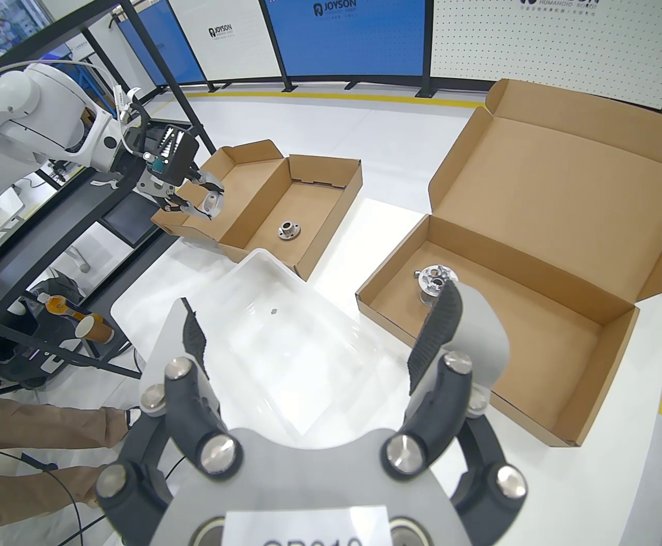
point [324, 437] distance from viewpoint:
36 centimeters
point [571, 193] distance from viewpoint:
35 centimeters
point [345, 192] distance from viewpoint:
53 centimeters
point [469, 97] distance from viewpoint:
154 centimeters
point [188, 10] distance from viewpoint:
208 centimeters
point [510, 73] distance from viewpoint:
130 centimeters
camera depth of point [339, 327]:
44 centimeters
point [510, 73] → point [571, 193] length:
157 centimeters
